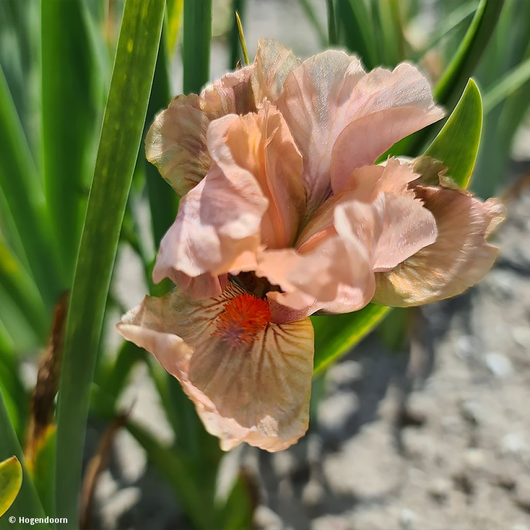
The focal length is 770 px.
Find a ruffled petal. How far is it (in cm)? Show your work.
Location: (231, 372)
Edge pixels: (135, 307), (307, 418)
Size in the image = sqrt((307 - 135)**2 + (418 - 307)**2) = 205 px
Actual size ~ 4.5 cm
Distance from the camera = focal length * actual size / size in the image = 770 * 4.5 / 205 = 16.9 cm
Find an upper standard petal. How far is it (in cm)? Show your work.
Location: (350, 115)
Edge pixels: (297, 144), (423, 77)
Size in the image = sqrt((423 - 297)**2 + (144 - 77)**2) = 143 px
Actual size ~ 3.3 cm
Distance from the camera = focal length * actual size / size in the image = 770 * 3.3 / 143 = 17.8 cm
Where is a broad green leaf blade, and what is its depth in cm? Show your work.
Location: (460, 137)
Edge pixels: (451, 177), (473, 81)
Size in the image = sqrt((473 - 451)**2 + (177 - 81)**2) = 98 px
Actual size ~ 2.4 cm
Distance from the camera = focal length * actual size / size in the image = 770 * 2.4 / 98 = 18.9 cm
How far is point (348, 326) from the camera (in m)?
0.212
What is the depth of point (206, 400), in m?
0.167
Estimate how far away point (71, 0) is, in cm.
24.5
